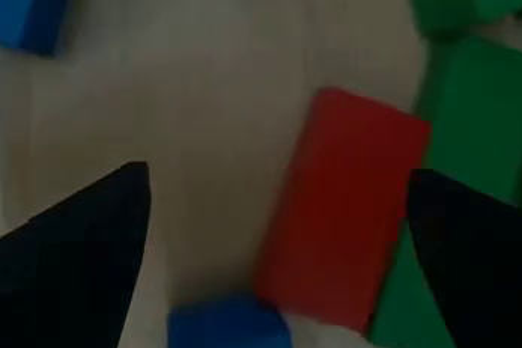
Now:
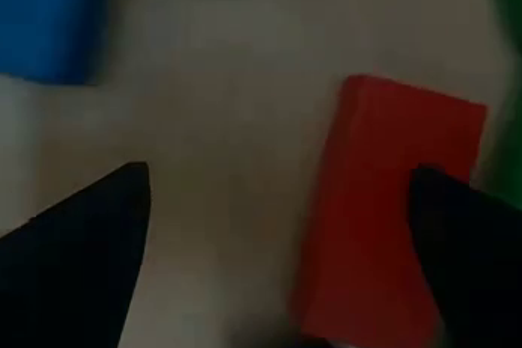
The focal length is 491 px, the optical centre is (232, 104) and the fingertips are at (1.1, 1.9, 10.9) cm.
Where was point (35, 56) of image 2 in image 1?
[10, 27]
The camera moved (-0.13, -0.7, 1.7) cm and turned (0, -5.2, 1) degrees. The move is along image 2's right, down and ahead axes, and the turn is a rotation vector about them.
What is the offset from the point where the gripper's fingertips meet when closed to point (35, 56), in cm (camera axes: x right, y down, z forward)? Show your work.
Match in image 1: (10, 27)
Lens distortion: small
Without the rotation = (10, 27) rotated by (0, 5.2, -1) degrees = (60, 33)
Parallax in x = 60 − 35 = 25 px
Pixels from centre = 60 − 232 = -172 px
Depth = (focal length × move right − pixels from centre × move ahead) ÷ parallax = (491 × (-0.13) − (-172) × 1.7) ÷ 25 = (-63.83 − (-292.4)) ÷ 25 = 228.57 ÷ 25 = 9.1 cm
Right of the camera = (x − centre x) × depth ÷ focal length = (35 − 232) × 9.1 ÷ 491 = -3.7 cm
Down from the camera = (y − centre y) × depth ÷ focal length = (56 − 104) × 9.1 ÷ 491 = -0.9 cm
Offset = (right, down, depth) − fingertips = (-3.7, -0.9, 9.1) − (1.1, 1.9, 10.9) = (-4.8, -2.8, -1.8) cm
Is that point where the fingertips would close? no
